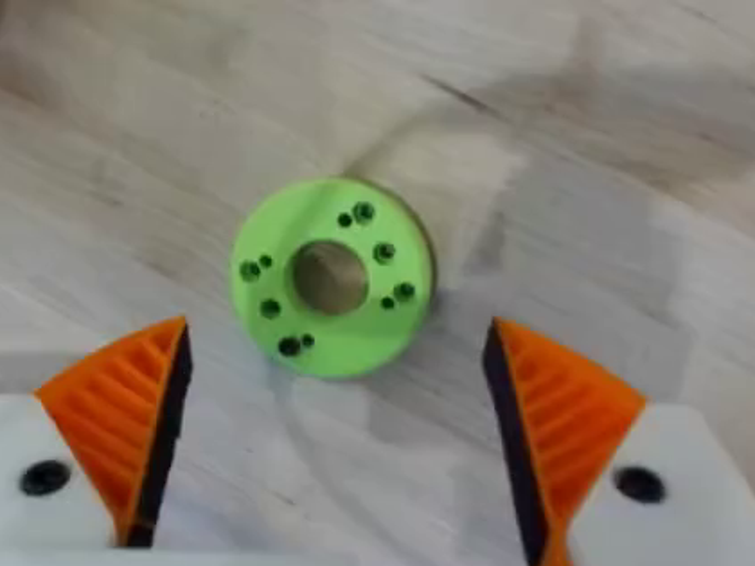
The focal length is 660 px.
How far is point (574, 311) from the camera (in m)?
0.286
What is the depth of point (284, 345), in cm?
30.2
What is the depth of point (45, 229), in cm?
33.3
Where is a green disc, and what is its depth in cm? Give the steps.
Pixel: (324, 212)
Edges: (230, 277), (432, 277)
Apparent size = 432 - 230 = 202 px
Physical size ≈ 8.9 cm
Depth = focal length * physical size / apparent size = 660 * 8.9 / 202 = 29.1 cm
